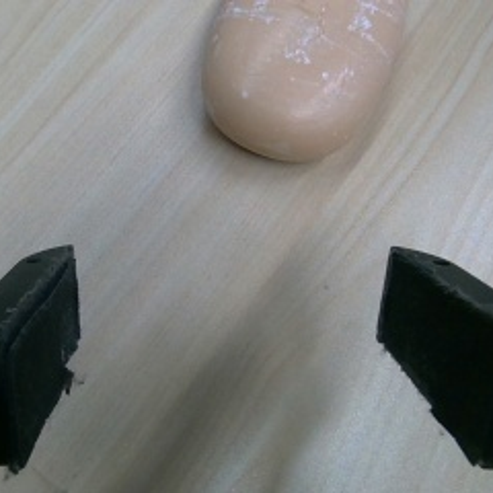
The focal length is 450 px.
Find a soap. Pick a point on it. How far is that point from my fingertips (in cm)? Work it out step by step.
Where the fingertips would meet: at (229, 276), depth ~ 11.4 cm
Soap: at (300, 54), depth ~ 12.9 cm
Forward = object depth - fingertip depth = 12.9 - 11.4 = 1.5 cm
Right of the fingertips ~ 2.2 cm
Down from the fingertips ~ -6.3 cm
Total distance = sqrt(forward**2 + right**2 + down**2) = sqrt(1.5**2 + 2.2**2 + (-6.3)**2) = 6.8 cm
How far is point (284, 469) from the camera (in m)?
0.129
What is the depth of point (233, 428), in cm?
13.1
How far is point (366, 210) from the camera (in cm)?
14.7
